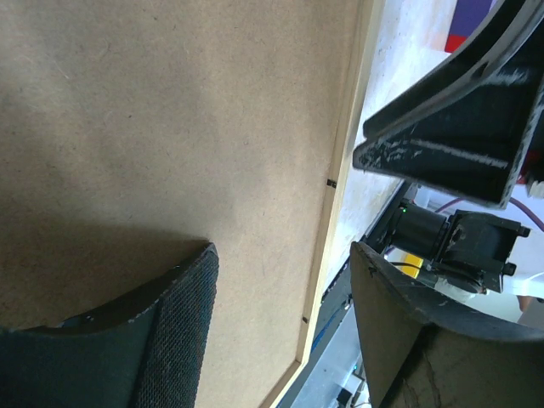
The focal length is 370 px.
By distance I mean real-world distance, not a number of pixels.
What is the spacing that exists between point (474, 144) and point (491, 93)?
0.03 metres

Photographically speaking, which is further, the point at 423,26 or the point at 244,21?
the point at 423,26

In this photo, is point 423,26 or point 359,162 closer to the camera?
point 359,162

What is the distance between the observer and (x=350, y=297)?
1.439 feet

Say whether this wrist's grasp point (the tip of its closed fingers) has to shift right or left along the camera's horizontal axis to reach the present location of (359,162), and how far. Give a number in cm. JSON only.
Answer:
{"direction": "right", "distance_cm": 4.6}

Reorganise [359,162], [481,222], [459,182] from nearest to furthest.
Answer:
[459,182]
[359,162]
[481,222]

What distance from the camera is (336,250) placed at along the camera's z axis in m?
0.34

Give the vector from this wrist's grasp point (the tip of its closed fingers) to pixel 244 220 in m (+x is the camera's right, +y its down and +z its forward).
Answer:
(-0.016, -0.012, 0.014)

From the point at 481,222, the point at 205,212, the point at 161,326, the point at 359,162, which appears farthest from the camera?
the point at 481,222

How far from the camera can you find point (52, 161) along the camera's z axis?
0.08m

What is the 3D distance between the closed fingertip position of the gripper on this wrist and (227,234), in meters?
0.03

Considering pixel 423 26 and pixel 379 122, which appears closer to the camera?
pixel 379 122

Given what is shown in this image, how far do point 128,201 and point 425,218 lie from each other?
0.42 m

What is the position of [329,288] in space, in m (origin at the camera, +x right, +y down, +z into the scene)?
(0.058, 0.086, 0.373)

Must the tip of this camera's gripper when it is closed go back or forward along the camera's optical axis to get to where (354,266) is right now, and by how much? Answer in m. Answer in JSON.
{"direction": "back", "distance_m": 0.019}

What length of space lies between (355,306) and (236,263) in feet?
0.21

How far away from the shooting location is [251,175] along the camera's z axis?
155 millimetres

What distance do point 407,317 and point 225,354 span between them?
0.476 feet

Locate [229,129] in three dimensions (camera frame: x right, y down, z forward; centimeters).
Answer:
(-1.5, -2.7, 13.2)

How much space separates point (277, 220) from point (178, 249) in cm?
6.9

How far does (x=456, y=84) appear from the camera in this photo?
16.2cm

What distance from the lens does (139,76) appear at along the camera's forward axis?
0.09 metres

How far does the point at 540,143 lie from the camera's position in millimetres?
163

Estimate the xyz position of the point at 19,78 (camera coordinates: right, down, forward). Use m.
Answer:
(-0.049, -0.024, 0.072)

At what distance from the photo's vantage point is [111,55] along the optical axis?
0.279 ft

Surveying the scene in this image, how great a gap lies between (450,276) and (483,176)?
27.8cm

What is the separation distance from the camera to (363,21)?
7.21 inches
